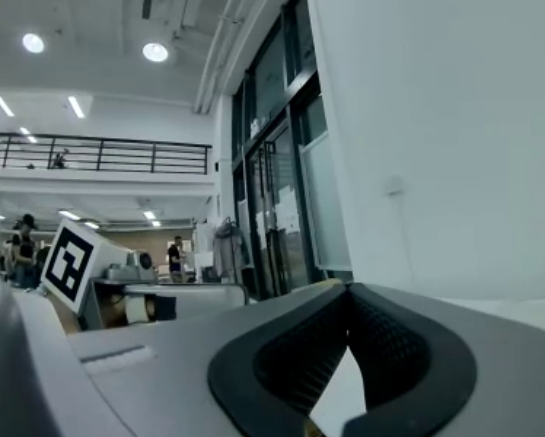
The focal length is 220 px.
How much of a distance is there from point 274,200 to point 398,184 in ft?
6.776

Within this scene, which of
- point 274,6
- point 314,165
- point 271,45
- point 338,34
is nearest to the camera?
point 338,34

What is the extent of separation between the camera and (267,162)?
9.690 feet

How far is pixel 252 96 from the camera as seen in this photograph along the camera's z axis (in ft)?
13.137

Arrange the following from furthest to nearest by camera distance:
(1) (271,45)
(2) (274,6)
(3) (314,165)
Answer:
1. (1) (271,45)
2. (2) (274,6)
3. (3) (314,165)

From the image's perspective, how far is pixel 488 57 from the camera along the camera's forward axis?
38.8 centimetres

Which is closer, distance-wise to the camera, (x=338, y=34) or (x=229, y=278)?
(x=338, y=34)

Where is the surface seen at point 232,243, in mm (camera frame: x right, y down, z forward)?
(-626, 398, 3623)

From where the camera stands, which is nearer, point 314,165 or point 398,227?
point 398,227

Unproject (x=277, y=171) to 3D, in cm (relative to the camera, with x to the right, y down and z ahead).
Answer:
(5.0, -59.0, 277.6)

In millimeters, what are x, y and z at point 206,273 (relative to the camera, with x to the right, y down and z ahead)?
(-1326, 1081, 4588)

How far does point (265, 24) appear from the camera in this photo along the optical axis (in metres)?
3.039

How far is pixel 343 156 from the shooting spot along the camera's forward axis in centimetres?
118.7

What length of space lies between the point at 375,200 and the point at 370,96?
55.8 cm

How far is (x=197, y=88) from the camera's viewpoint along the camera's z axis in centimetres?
540.1

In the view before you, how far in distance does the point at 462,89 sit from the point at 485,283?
2.460ft

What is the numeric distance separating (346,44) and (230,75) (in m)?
4.035

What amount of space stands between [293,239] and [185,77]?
514.1cm

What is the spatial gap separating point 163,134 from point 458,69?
6.063 m

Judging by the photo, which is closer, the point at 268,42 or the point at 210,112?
the point at 268,42

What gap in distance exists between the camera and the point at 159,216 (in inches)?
252.11

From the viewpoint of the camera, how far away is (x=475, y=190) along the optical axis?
548mm

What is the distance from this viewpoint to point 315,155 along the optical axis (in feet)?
6.771
